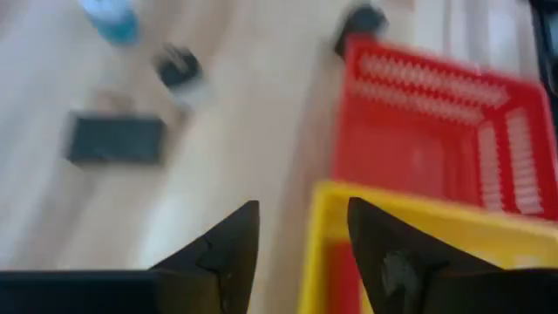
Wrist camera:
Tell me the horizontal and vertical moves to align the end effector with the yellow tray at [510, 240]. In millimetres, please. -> Correction is 136mm to the right and 54mm down.
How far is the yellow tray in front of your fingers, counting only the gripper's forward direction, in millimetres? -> 54mm more.
